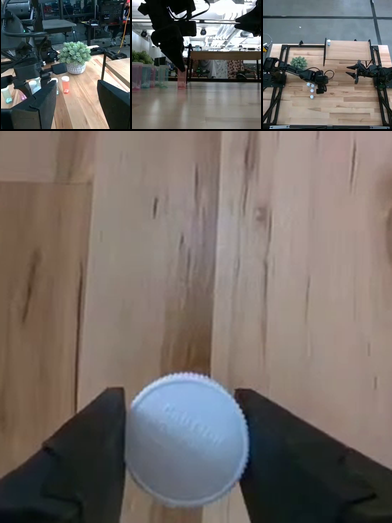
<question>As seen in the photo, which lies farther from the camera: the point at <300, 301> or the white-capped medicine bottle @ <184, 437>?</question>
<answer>The point at <300, 301>, it's more distant.</answer>
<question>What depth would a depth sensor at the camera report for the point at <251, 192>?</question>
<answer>0.163 meters from the camera.</answer>
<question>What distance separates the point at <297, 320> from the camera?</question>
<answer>0.158 meters.</answer>
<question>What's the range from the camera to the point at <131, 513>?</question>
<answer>0.149 meters.</answer>
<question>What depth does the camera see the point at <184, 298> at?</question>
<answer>Estimated at 0.157 meters.</answer>
